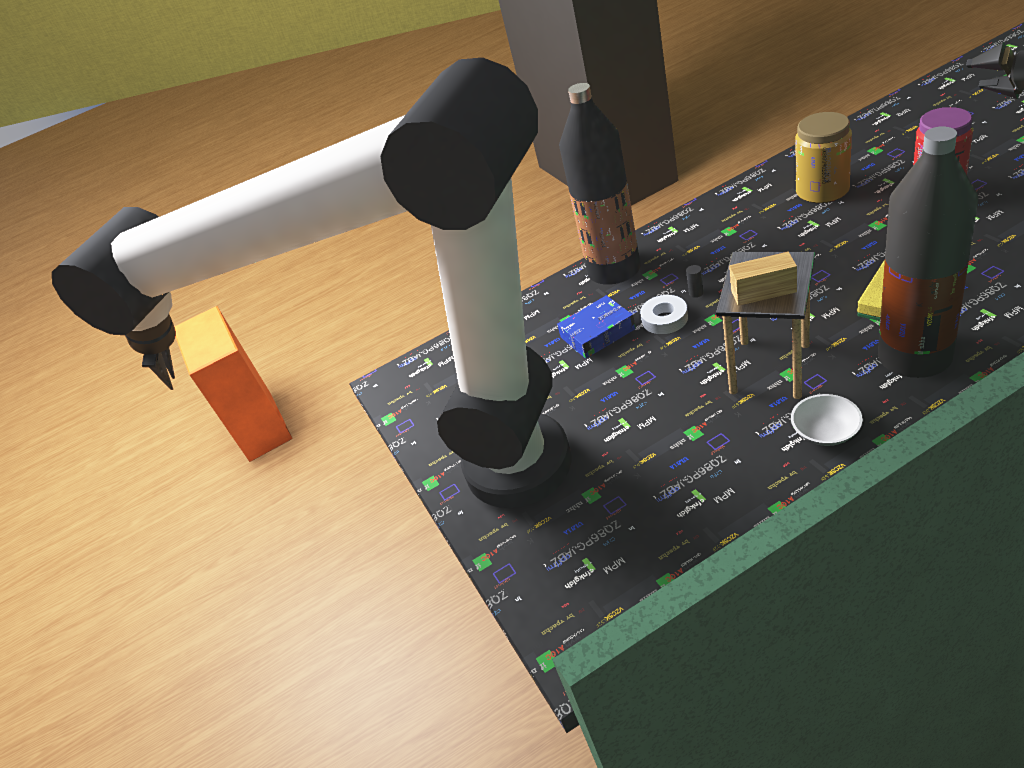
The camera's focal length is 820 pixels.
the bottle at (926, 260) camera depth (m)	0.92
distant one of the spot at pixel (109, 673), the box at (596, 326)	spot at pixel (109, 673)
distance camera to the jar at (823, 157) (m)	1.28
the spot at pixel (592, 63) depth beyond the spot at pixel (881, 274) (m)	1.12
